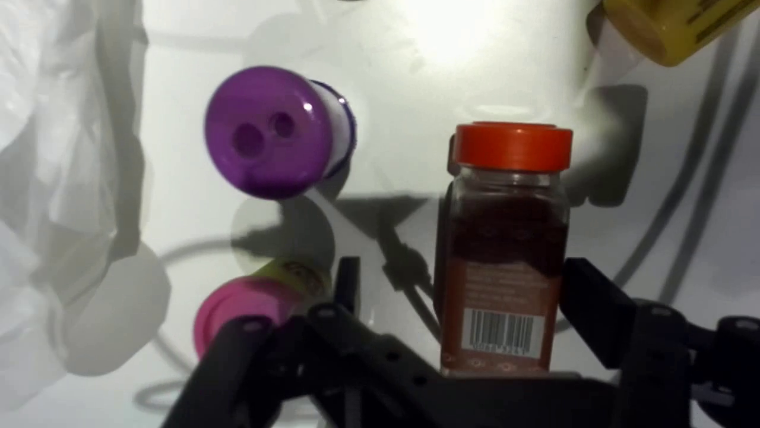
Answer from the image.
Width of the red cap at x=494, y=144 greater than 30 mm? Answer yes or no. no
